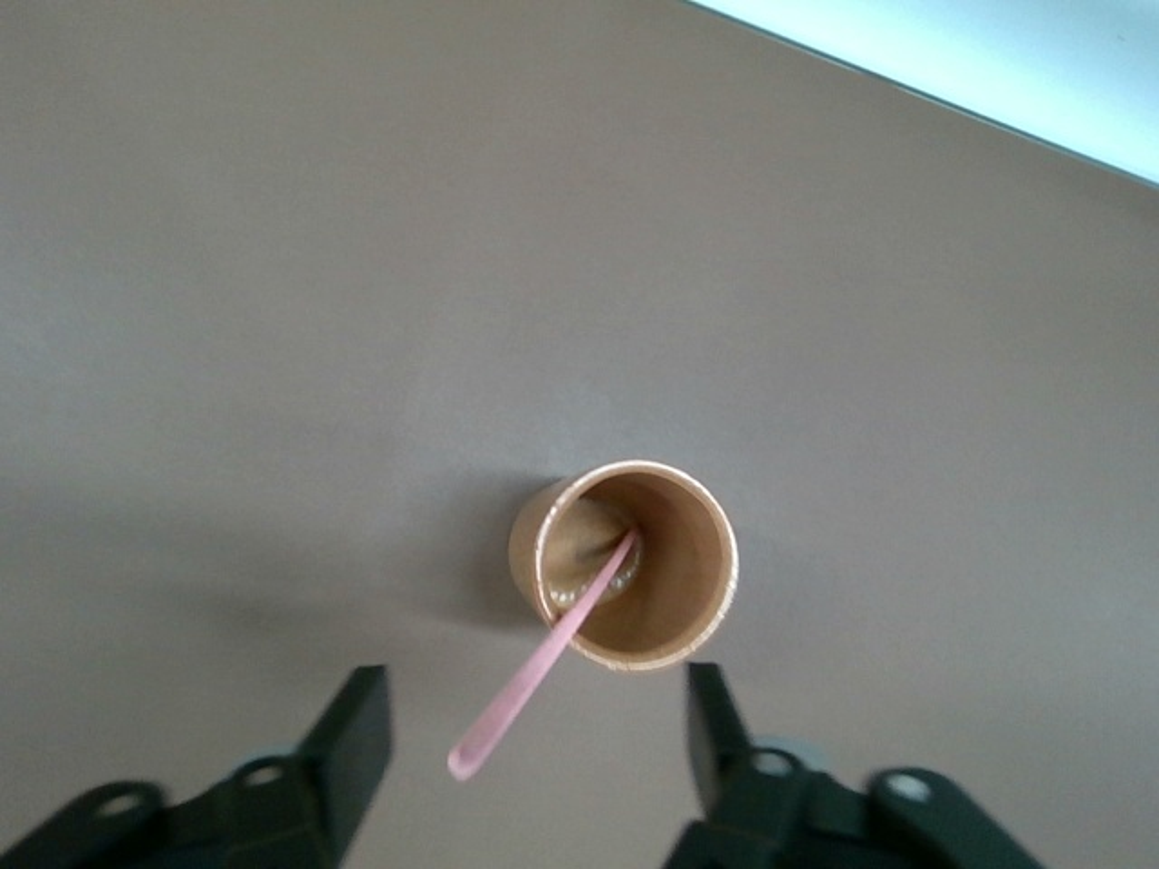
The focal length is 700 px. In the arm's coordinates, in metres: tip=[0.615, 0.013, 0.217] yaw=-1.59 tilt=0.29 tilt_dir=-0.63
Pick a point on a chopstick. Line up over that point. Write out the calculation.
Chopstick: at (544, 663)
Spot straight below the gripper: (493, 600)
Gap right in the image ≈ 0.009 m
Gap up in the image ≈ -0.005 m
Image right, in the arm's axes = (cos(yaw), sin(yaw)) = (cos(-1.59), sin(-1.59)) = (-0.019, -1.000)
Image up, in the arm's axes = (-sin(yaw), cos(yaw)) = (1.000, -0.019)
Move = gap right × image right + gap up × image up = 0.009 × (-0.019, -1.000) + (-0.005) × (1.000, -0.019) = (-0.005, -0.009) m
New position = tip + move = (0.615, 0.013) + (-0.005, -0.009) = (0.610, 0.004) m
Length of the move = √((-0.005)² + (-0.009)²) = 0.010 m
Lined up before moving (within 0.02 m)? 0.010 < 0.02, so yes
